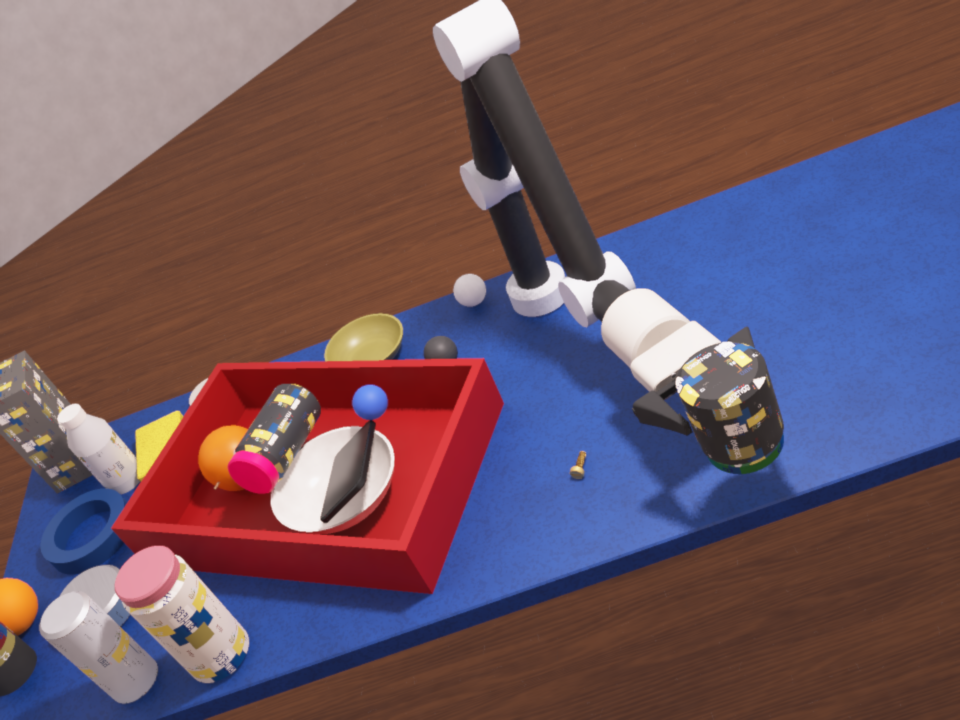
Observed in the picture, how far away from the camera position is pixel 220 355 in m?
2.789

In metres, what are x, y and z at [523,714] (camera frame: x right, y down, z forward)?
(0.075, 0.610, 1.700)

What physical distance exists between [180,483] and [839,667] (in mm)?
1071

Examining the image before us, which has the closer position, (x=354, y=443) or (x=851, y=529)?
(x=354, y=443)

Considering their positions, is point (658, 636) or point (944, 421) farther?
point (658, 636)

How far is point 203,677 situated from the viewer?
0.989 meters

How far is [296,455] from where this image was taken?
1.146 m

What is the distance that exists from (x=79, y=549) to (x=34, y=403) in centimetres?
19.4

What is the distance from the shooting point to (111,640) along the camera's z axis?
3.185ft

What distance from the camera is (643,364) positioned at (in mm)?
942

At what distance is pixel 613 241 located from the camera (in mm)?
1316

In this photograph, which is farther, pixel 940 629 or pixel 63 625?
pixel 940 629

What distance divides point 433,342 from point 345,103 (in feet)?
8.968

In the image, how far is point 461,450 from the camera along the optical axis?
105.7cm

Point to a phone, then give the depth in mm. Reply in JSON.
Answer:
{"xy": [348, 471], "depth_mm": 1057}

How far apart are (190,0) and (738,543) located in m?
3.212

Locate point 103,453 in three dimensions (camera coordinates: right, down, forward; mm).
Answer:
(-467, 116, 1225)

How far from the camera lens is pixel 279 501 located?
1110 millimetres
